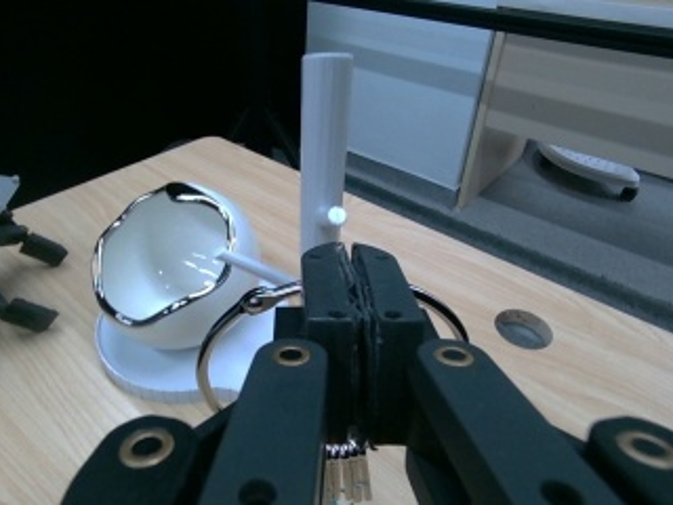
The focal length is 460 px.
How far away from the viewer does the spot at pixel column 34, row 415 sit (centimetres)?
32.6 cm
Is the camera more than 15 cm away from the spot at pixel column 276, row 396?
no
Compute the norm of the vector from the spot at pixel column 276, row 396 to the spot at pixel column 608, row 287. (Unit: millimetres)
1551 mm
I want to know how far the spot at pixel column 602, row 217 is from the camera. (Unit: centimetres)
168.8 cm
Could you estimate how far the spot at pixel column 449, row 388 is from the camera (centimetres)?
6.3 cm
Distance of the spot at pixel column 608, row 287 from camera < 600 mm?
no
